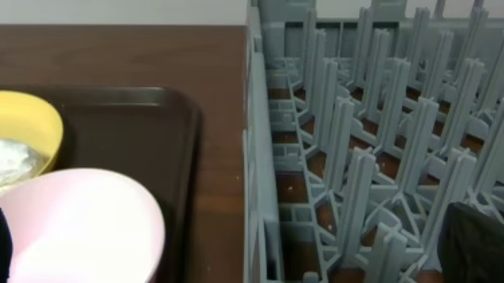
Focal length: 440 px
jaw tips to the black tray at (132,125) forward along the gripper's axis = 0.29 m.
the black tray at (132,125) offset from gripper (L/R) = 0.08 m left.
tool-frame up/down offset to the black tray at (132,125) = 0.13 m down.
